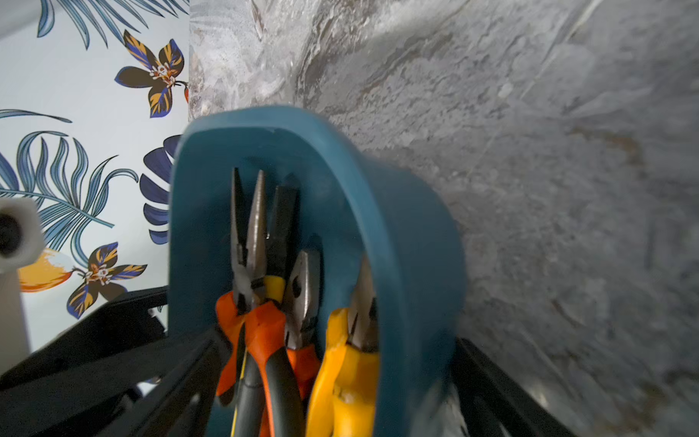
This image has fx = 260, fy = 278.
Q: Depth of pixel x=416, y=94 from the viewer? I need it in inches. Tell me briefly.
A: 4.5 inches from the camera.
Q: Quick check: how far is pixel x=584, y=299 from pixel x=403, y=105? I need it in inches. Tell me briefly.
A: My estimate is 3.6 inches.
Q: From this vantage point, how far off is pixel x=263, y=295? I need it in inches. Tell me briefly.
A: About 5.6 inches from the camera.
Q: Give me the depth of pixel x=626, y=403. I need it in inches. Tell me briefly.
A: It's about 2.9 inches away.
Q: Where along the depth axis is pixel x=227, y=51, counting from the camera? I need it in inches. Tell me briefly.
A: 11.2 inches.
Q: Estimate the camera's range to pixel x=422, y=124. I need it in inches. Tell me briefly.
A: 4.4 inches from the camera.
